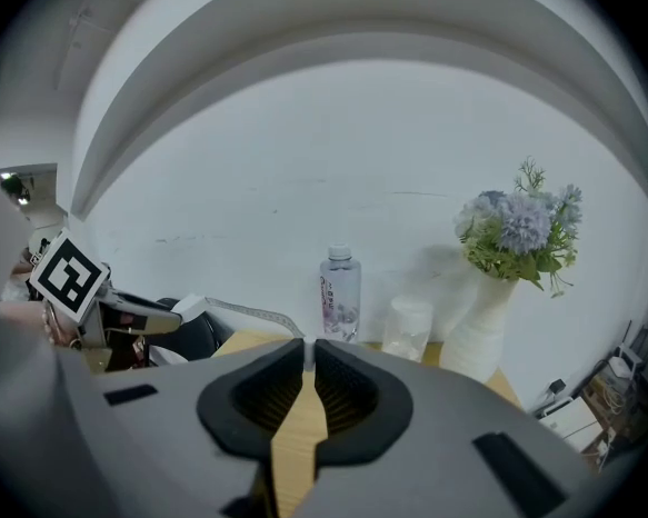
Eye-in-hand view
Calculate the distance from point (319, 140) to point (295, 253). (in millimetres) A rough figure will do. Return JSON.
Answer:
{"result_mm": 219}
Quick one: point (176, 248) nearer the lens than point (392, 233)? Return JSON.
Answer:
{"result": false}
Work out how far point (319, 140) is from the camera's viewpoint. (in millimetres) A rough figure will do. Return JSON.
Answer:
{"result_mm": 267}
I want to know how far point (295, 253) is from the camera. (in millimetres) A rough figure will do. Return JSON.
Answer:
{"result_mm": 329}
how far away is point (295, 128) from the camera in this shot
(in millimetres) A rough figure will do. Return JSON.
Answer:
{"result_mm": 267}
